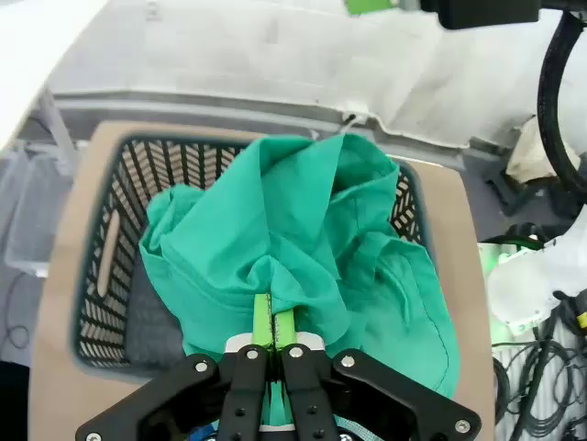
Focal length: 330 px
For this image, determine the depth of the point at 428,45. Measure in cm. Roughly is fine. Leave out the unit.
126
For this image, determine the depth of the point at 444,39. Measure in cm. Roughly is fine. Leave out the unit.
119
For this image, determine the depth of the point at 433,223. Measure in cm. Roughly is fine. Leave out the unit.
46
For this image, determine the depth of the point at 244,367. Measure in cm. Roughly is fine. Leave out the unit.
10
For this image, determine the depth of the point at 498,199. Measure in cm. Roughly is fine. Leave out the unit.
173
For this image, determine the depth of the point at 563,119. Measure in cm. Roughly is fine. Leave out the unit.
150
